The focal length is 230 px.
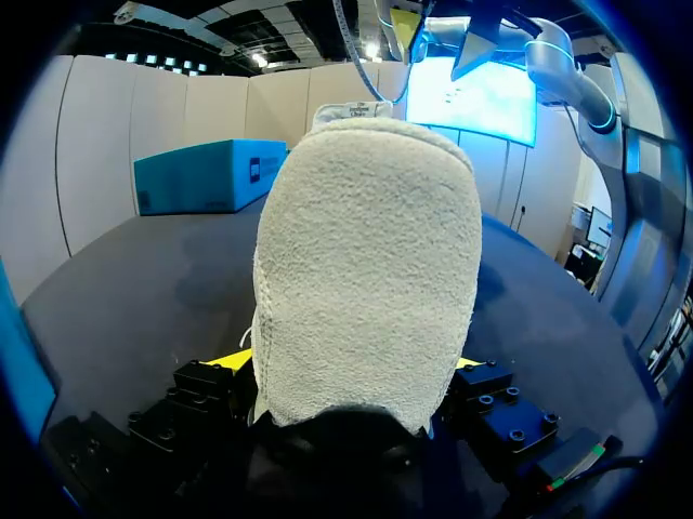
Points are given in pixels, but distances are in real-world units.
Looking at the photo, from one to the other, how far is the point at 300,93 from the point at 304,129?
43.2 cm

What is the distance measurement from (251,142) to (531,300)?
1.798 feet

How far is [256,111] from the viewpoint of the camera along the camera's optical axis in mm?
2048

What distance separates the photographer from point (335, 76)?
68.10 inches

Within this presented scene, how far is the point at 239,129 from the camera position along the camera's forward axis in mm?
2127

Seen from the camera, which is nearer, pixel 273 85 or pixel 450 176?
pixel 450 176

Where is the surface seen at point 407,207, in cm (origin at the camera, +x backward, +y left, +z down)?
(-4.7, -1.4, -1.2)

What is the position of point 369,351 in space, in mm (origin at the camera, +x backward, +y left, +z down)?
(-51, -6, 21)

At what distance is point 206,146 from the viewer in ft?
1.060

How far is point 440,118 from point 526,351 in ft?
6.054

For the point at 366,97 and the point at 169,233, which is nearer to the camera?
the point at 169,233

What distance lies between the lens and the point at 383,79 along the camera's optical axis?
5.381 feet

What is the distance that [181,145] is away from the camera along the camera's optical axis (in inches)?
67.15

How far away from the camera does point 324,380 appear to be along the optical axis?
0.171ft

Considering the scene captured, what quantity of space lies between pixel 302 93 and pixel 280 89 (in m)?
0.285

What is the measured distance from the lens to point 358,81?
5.617ft

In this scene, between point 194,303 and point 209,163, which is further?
point 209,163
